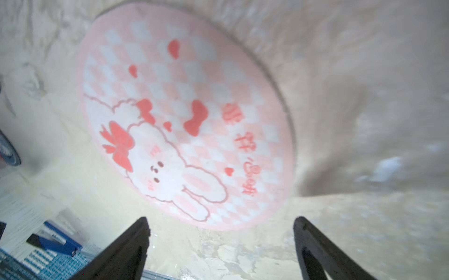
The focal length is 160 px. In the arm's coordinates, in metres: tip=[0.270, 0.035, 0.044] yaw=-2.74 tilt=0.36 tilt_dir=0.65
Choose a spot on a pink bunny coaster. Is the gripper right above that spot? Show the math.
Pink bunny coaster: at (184, 116)
Spot straight below the gripper: (237, 186)
Error right in the picture ≈ -0.040 m
Error up in the picture ≈ 0.050 m
Picture right, in the arm's axes = (cos(yaw), sin(yaw)) = (cos(-2.74), sin(-2.74)) = (-0.920, -0.391)
Picture up, in the arm's axes = (-sin(yaw), cos(yaw)) = (0.391, -0.920)
Move = error right * picture right + error up * picture up = -0.040 * (-0.920, -0.391) + 0.050 * (0.391, -0.920) = (0.056, -0.030) m
New position = tip + move = (0.270, 0.035) + (0.056, -0.030) = (0.326, 0.005) m
Distance to move = sqrt(0.056^2 + (-0.030)^2) = 0.064 m
Lined up (within 0.02 m)? 0.064 >= 0.02, so no
